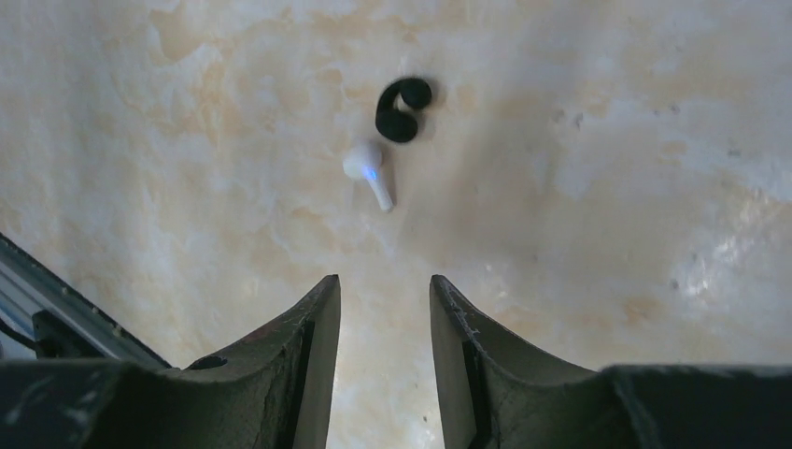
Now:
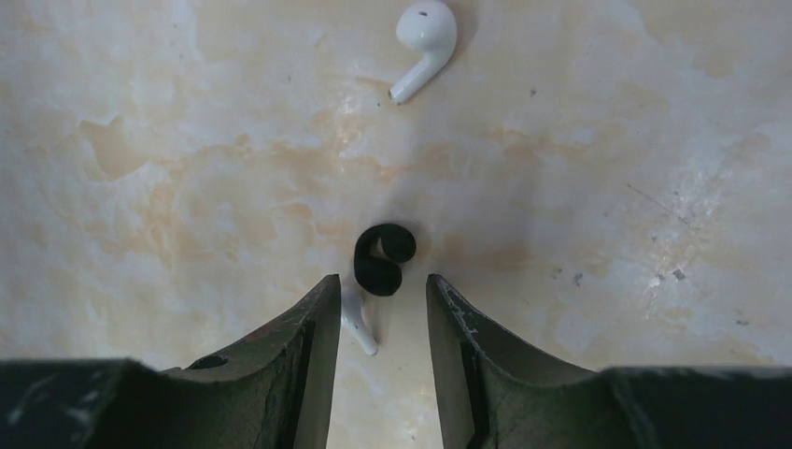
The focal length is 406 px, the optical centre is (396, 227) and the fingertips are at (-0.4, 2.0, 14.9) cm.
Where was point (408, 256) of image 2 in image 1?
[425, 103]
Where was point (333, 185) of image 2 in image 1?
[362, 48]
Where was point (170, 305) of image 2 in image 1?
[213, 183]
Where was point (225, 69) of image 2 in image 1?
out of view
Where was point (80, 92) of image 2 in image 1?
out of view
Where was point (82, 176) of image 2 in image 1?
[147, 63]
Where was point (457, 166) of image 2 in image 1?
[472, 18]
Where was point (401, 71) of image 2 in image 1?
out of view
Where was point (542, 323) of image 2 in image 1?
[544, 167]
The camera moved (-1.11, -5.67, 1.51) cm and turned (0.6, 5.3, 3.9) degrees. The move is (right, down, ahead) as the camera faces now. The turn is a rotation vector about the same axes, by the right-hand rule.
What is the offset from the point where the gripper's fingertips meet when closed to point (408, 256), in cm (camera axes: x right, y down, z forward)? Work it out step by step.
Match in image 1: (425, 103)
Lens distortion: small
With the camera's turn undone = (425, 103) rotated by (-0.6, -5.3, -3.9) degrees = (379, 107)
Disparity in y = 107 - 256 = -149 px
Pixels from centre = 107 - 227 = -120 px
Depth = (focal length * move down - pixels from centre * move ahead) / disparity = (406 * (-5.67) - (-120) * 1.51) / (-149) = (-2302.02 - (-181.2)) / (-149) = -2120.82 / (-149) = 14.2 cm
Right of the camera = (x - centre x) * depth / focal length = (408 - 396) * 14.2 / 406 = 0.4 cm
Down from the camera = (y - centre y) * depth / focal length = (256 - 227) * 14.2 / 406 = 1.0 cm
From the fingertips = (right, down, depth) - fingertips = (0.4, 1.0, 14.2) - (-0.4, 2.0, 14.9) = (0.8, -1.0, -0.7) cm
If I closed now, would that point be between the fingertips? maybe
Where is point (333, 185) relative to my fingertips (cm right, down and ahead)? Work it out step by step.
Match in image 1: (362, 48)
Lens distortion: small
With the camera's turn undone = (362, 48) rotated by (-0.6, -5.3, -3.9) degrees = (312, 55)
Disparity in y = 55 - 185 = -130 px
Pixels from centre = 55 - 227 = -172 px
Depth = (focal length * move down - pixels from centre * move ahead) / disparity = (406 * (-5.67) - (-172) * 1.51) / (-130) = (-2302.02 - (-259.72)) / (-130) = -2042.3 / (-130) = 15.7 cm
Right of the camera = (x - centre x) * depth / focal length = (333 - 396) * 15.7 / 406 = -2.4 cm
Down from the camera = (y - centre y) * depth / focal length = (185 - 227) * 15.7 / 406 = -1.6 cm
From the fingertips = (right, down, depth) - fingertips = (-2.4, -1.6, 15.7) - (-0.4, 2.0, 14.9) = (-2.0, -3.6, 0.8) cm
If I closed now, would that point be between the fingertips? no
